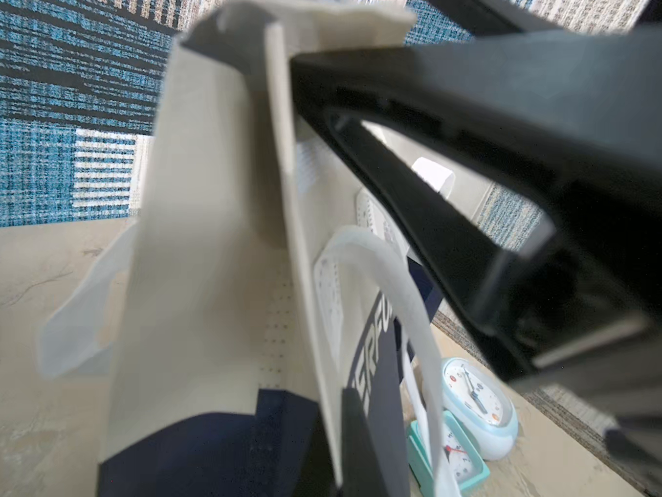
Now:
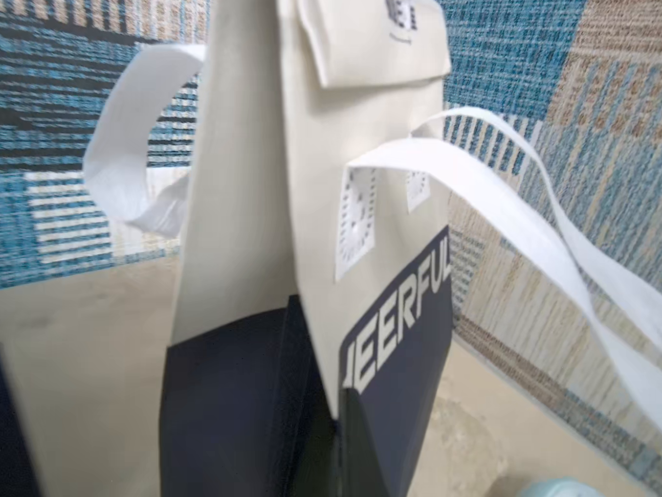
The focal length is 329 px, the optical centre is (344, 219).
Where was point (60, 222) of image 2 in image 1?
[94, 174]
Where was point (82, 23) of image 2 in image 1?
[146, 15]
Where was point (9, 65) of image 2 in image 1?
[84, 40]
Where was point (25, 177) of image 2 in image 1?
[75, 132]
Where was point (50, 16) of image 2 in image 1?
[123, 6]
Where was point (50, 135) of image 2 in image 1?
[102, 101]
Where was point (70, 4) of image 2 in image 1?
[140, 0]
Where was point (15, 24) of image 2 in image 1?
[97, 9]
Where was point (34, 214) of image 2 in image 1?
[75, 163]
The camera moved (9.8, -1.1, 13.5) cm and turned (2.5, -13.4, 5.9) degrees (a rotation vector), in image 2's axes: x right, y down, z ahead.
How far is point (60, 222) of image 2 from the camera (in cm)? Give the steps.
In image 1: (94, 174)
Lens distortion: small
With the camera's turn undone = (94, 174) rotated by (-2.5, 13.4, -5.9) degrees = (197, 212)
Disparity in x = 197 - 60 = 137 px
Pixels from centre = 197 - 344 = -147 px
Depth = (focal length * move right - pixels from centre * move ahead) / disparity = (329 * 9.8 - (-147) * 13.5) / 137 = (3224.2 - (-1984.5)) / 137 = 5208.7 / 137 = 38.0 cm
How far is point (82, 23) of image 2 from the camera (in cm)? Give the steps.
In image 1: (146, 15)
Lens distortion: small, but non-square pixels can throw off triangulation
Estimated depth ≈ 33.1 cm
